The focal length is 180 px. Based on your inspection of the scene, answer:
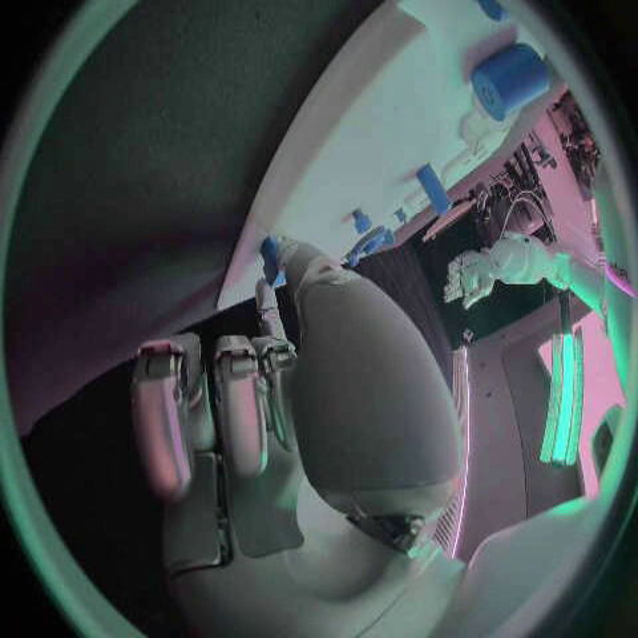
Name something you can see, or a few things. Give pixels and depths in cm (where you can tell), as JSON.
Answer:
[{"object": "peg", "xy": [432, 186], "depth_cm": 11.9}, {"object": "cylinder", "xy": [509, 80]}]

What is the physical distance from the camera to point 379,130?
0.218ft

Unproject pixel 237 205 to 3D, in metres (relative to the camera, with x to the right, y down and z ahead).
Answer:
(-0.046, -0.053, 0.091)

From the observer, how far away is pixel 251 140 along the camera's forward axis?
63mm

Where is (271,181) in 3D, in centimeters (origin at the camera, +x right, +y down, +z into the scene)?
(-2.3, -5.8, 8.3)

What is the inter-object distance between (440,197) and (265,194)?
0.462ft

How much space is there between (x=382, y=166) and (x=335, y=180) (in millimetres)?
37

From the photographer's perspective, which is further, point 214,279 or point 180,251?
point 214,279

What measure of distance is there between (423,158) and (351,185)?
7.6cm

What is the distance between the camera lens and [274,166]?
0.255 ft

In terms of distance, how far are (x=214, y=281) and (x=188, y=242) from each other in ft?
0.176

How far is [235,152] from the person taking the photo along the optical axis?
63 millimetres

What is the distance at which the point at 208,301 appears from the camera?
0.521 feet

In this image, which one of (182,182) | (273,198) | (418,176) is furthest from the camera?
(418,176)

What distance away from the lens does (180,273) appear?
0.102 metres

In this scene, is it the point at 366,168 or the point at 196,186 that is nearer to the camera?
the point at 196,186

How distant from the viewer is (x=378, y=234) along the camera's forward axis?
26.2cm

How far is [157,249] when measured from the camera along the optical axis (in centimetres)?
7.5
